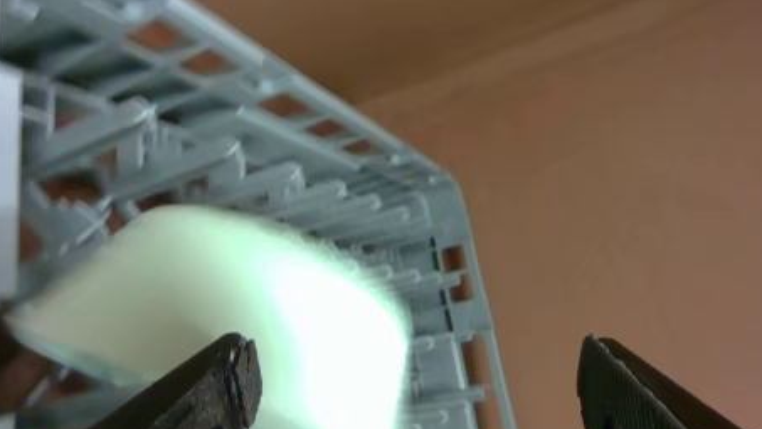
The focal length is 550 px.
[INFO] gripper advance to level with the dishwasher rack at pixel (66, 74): 18.5 cm
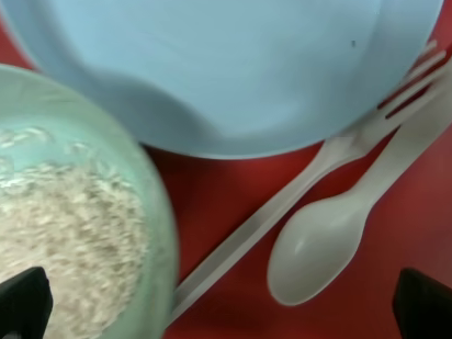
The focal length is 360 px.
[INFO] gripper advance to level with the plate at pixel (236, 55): 8.8 cm
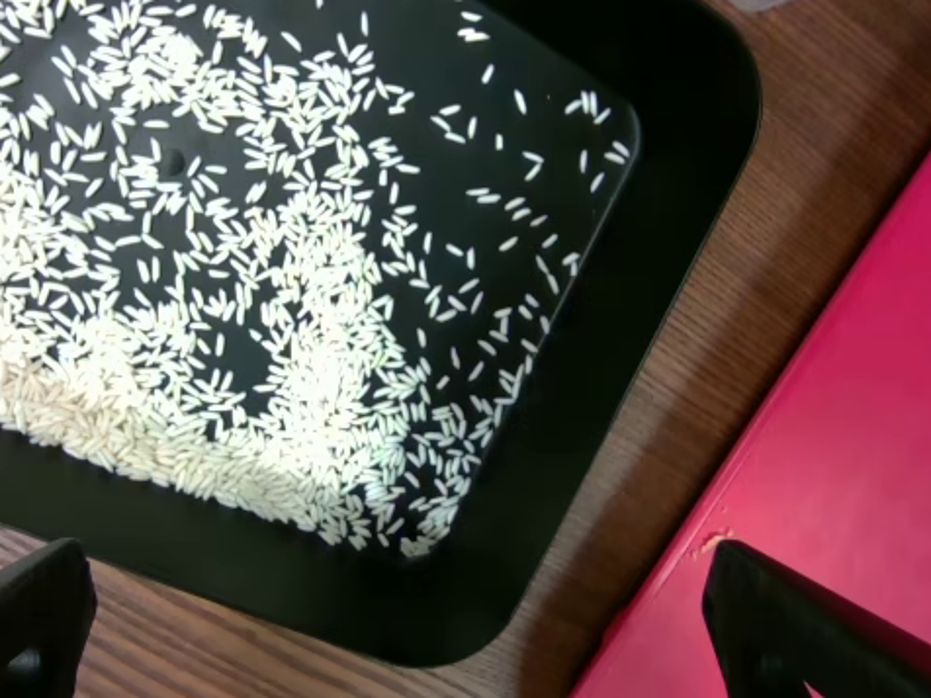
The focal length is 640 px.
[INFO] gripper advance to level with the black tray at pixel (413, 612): 6.3 cm
